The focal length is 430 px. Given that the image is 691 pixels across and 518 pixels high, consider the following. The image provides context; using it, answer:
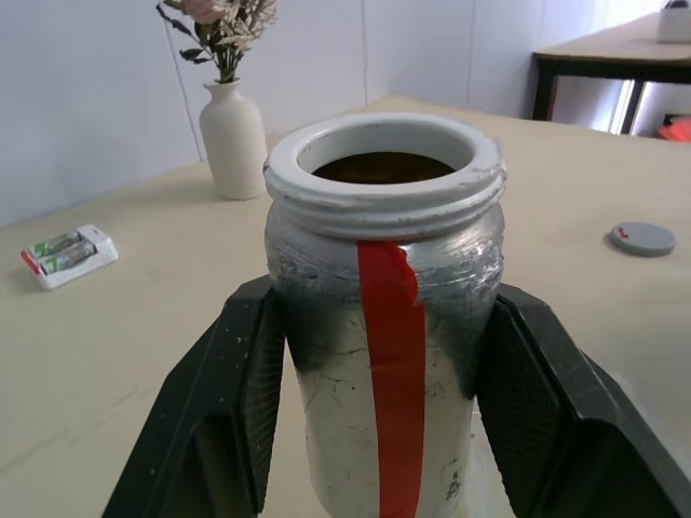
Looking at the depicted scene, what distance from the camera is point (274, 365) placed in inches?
3.19

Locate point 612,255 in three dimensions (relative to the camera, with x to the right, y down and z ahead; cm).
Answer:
(23.5, -0.5, 37.6)

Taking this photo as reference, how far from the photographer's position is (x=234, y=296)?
8.2 cm

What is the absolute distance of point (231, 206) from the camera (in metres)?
0.52

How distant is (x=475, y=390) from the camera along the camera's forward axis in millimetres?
90

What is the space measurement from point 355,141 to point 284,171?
0.077ft

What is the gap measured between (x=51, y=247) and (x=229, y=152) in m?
0.21

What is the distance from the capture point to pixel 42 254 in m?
0.42

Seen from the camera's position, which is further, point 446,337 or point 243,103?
point 243,103

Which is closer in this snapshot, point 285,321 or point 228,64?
point 285,321

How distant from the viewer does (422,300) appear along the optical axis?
0.217 feet

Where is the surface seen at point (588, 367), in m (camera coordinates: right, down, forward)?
(0.036, 0.016, 0.063)

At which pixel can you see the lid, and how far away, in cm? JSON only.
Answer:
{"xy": [642, 239], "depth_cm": 38.2}

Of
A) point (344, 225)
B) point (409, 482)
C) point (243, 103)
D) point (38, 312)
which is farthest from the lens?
point (243, 103)

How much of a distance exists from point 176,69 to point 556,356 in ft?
2.07

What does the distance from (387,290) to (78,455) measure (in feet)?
0.83

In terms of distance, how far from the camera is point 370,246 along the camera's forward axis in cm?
6.4

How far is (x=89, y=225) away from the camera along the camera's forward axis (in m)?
0.46
